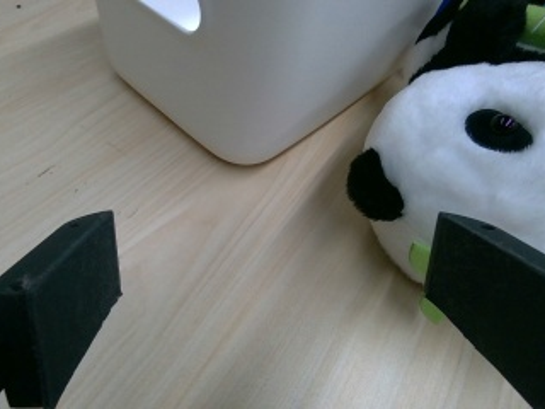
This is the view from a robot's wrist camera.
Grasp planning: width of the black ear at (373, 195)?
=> Approx. 1.9 cm.
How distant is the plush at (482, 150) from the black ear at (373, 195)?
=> Approx. 4.9 cm.
